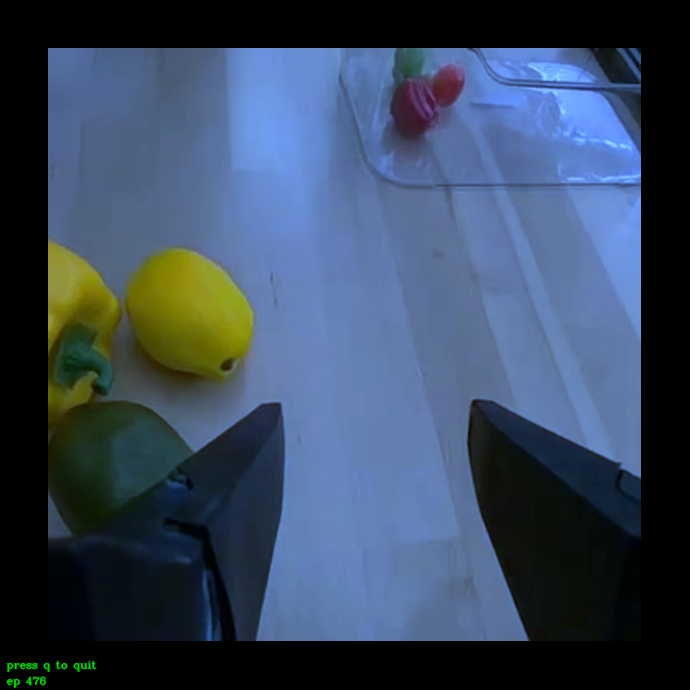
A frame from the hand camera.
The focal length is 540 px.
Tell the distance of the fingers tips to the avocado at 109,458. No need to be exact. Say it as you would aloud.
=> twelve centimetres
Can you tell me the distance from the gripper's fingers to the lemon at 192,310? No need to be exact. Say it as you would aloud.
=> fourteen centimetres
